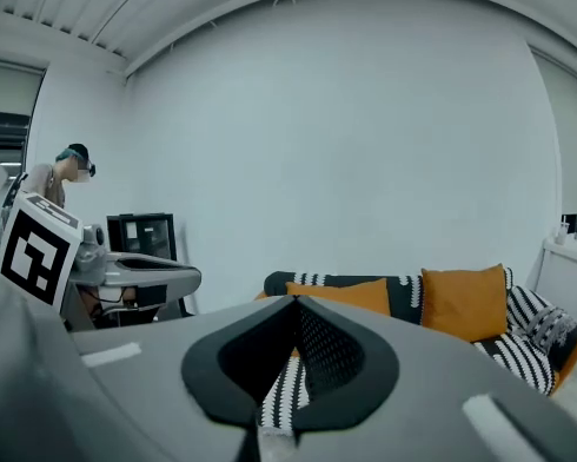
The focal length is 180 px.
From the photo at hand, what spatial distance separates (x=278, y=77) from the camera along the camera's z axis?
914 mm

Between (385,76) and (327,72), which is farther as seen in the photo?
(327,72)

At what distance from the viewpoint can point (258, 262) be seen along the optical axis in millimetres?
1174

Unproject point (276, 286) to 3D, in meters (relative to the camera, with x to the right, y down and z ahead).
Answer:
(-0.077, 0.341, 1.067)

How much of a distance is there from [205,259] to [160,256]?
1.138 ft

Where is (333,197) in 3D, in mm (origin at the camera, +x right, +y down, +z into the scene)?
(250, -185, 950)

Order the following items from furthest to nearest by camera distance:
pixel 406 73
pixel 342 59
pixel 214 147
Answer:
pixel 214 147, pixel 342 59, pixel 406 73

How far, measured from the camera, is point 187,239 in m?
1.36

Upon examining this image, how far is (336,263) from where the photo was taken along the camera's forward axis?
100.7 centimetres

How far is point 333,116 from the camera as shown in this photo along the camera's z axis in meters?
0.86

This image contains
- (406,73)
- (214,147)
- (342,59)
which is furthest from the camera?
(214,147)

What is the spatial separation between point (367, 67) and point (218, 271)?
1.70m

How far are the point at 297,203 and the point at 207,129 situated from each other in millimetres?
884

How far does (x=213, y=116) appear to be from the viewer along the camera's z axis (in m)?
1.11

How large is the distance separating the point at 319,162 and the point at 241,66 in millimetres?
954

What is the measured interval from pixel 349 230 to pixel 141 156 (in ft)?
6.70

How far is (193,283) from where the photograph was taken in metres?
0.19

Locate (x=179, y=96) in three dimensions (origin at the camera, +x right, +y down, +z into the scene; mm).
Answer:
(-984, -1159, 1191)

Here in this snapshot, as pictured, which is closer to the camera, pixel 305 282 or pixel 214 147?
pixel 305 282

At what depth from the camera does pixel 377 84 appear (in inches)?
29.36

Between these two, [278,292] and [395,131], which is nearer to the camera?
[395,131]

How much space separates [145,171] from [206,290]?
4.235ft

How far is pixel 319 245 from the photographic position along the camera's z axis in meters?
1.02
